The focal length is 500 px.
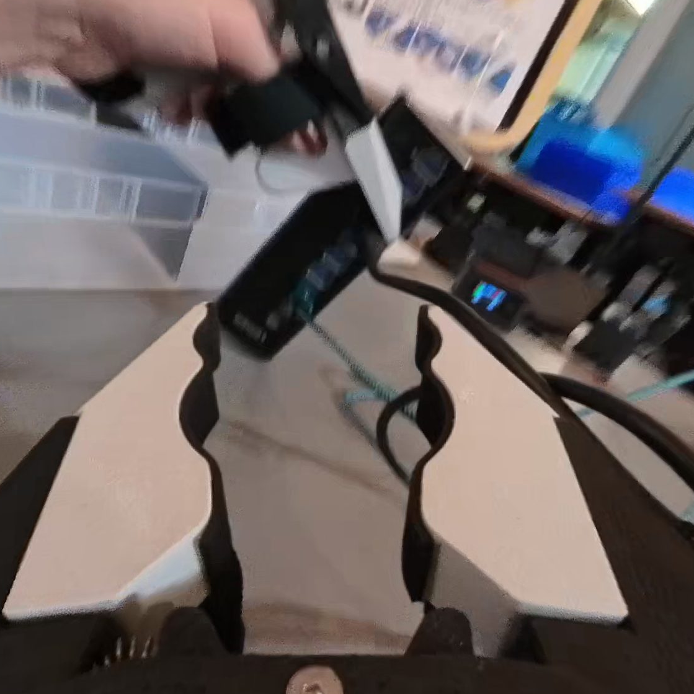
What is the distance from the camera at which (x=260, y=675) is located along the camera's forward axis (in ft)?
0.17

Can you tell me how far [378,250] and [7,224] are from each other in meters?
0.20

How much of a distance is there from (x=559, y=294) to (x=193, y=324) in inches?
24.50

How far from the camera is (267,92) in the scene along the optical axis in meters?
0.20

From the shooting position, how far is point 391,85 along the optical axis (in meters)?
0.56

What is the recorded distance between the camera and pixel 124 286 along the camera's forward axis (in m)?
0.33

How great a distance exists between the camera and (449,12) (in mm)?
541

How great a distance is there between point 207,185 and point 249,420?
5.90 inches

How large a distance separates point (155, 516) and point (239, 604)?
13.1cm

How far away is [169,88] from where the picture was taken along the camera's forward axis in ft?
0.70

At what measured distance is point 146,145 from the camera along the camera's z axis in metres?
0.27

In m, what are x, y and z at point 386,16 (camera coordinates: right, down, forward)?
(0.042, -0.359, 0.549)

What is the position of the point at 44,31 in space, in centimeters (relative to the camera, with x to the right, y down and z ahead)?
(-10.6, -11.0, 16.9)

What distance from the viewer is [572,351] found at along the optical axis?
589mm
